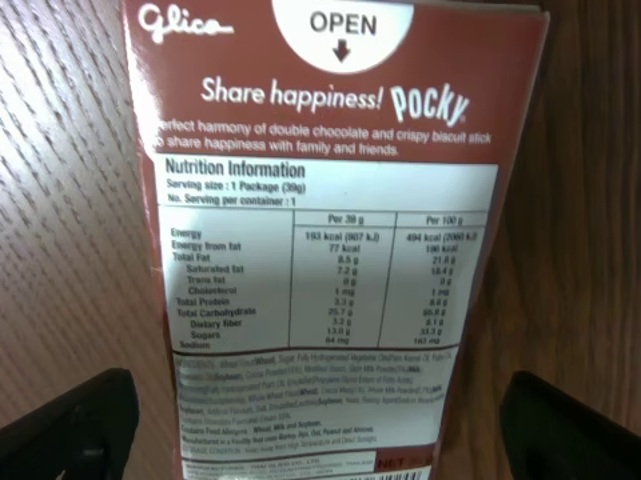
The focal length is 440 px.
Are the camera and the spot at pixel (342, 122) separated by more than 1 in? Reply YES or NO.
Answer:
YES
Where along the depth axis is the spot at pixel (391, 424), counting from the camera? Measure in inches.
Answer:
4.5 in
How far into the scene is the spot at pixel (136, 68), counting from the camera? Measure in inches.
Answer:
3.0 in
